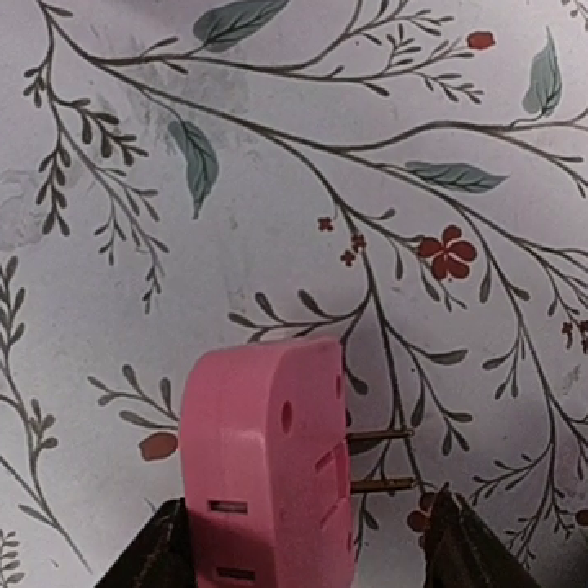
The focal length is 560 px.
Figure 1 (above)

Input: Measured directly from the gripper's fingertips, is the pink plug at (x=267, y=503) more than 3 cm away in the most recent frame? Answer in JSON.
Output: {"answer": false}
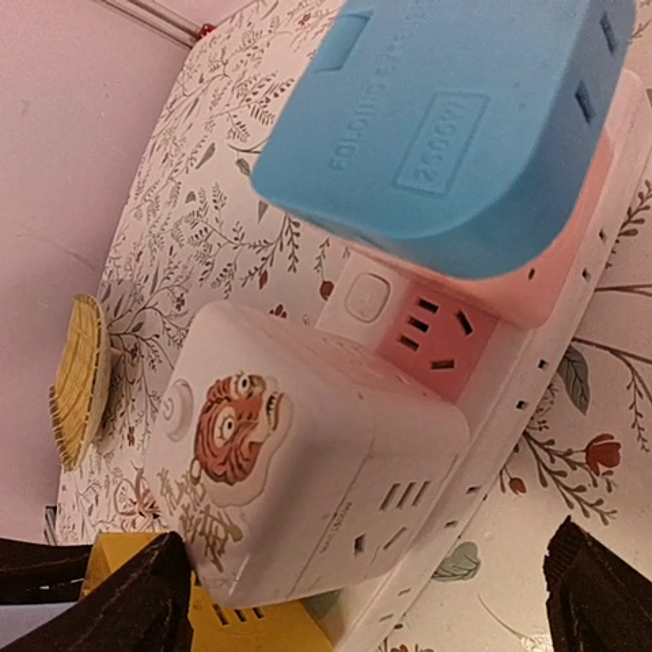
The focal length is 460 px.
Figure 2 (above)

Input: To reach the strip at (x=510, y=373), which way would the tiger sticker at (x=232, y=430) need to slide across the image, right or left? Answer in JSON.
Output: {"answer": "right"}
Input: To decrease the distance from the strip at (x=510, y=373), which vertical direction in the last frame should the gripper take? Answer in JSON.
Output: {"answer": "up"}
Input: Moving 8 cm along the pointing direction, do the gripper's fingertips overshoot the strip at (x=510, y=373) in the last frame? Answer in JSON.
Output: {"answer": true}
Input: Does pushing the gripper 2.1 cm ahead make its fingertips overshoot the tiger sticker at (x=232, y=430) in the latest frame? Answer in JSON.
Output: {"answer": true}
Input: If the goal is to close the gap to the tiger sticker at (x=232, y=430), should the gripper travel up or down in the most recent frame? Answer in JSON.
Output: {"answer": "up"}
